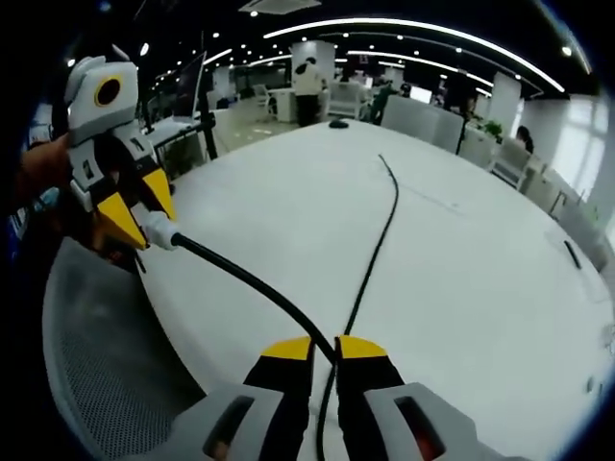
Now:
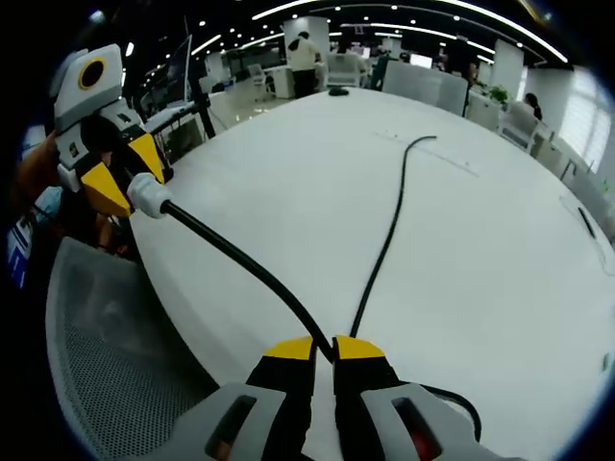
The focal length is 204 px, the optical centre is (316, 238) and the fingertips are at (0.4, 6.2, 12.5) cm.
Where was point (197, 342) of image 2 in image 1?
[188, 353]
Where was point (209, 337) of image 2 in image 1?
[199, 349]
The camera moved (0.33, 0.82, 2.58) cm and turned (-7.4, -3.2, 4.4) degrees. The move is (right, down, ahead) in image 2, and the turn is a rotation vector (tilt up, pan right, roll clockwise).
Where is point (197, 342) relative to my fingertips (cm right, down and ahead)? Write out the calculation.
In image 1: (188, 353)
Lens distortion: too large to triangulate
Depth by eye ≈ 18.5 cm
Right of the camera ≈ -13.9 cm
Down from the camera ≈ 12.1 cm
From the fingertips = (right, down, depth) − fingertips = (-13.9, 12.1, 18.5) − (0.4, 6.2, 12.5) = (-14.3, 5.9, 6.0) cm
If I closed now, would that point be between the fingertips? no
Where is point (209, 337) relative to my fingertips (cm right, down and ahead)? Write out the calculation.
In image 1: (199, 349)
Lens distortion: too large to triangulate
Depth by eye ≈ 19.0 cm
Right of the camera ≈ -12.2 cm
Down from the camera ≈ 11.3 cm
From the fingertips = (right, down, depth) − fingertips = (-12.2, 11.3, 19.0) − (0.4, 6.2, 12.5) = (-12.6, 5.1, 6.5) cm
If I closed now, would that point be between the fingertips? no
